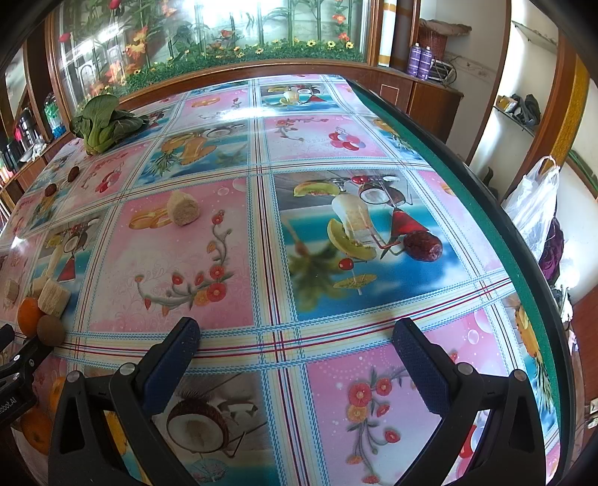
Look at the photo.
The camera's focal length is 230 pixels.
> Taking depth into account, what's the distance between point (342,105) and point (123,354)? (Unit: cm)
41.3 cm
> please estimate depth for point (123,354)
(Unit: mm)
98 mm
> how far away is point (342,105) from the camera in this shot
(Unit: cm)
31.8 cm
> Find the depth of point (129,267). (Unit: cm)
13.4 cm
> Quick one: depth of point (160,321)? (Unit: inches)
4.4 in
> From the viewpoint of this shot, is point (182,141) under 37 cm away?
yes
